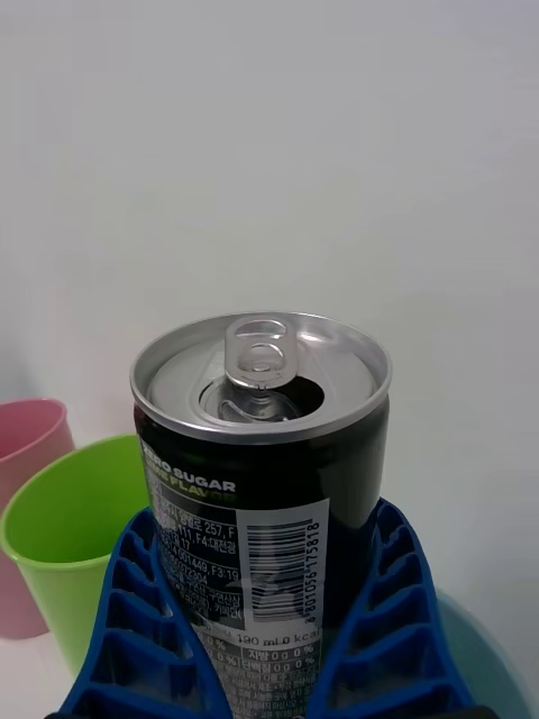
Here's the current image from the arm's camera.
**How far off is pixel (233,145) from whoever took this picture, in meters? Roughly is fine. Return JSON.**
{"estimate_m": 0.31}

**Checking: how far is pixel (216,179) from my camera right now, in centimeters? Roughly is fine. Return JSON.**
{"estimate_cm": 33}

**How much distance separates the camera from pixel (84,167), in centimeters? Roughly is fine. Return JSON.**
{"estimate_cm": 45}

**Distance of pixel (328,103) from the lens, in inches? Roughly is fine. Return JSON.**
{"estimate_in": 10}

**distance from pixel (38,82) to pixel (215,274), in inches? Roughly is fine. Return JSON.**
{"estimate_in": 12}

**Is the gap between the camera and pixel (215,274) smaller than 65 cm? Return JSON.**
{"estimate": true}

